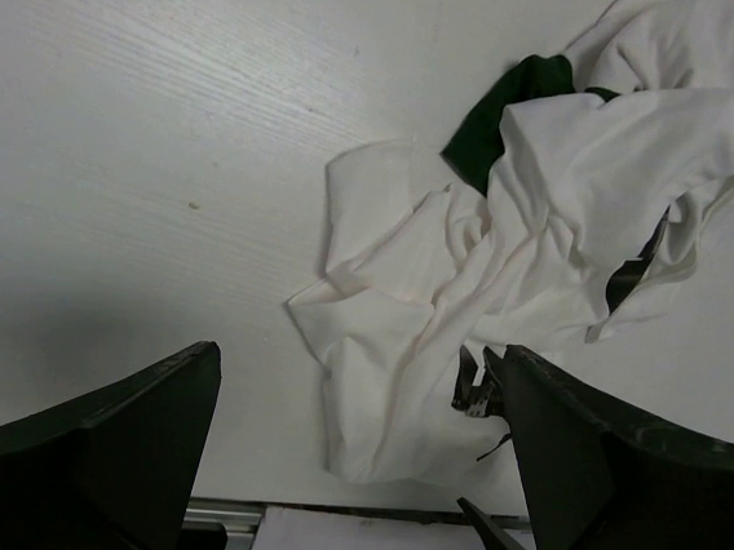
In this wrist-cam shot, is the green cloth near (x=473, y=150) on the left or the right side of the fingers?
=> My answer: right.
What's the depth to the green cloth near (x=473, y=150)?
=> 0.395 meters.
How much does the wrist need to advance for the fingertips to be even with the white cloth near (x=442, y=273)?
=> 0.183 meters in the pointing direction.
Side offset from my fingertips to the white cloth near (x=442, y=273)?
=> Estimate: 0.055 meters to the right.
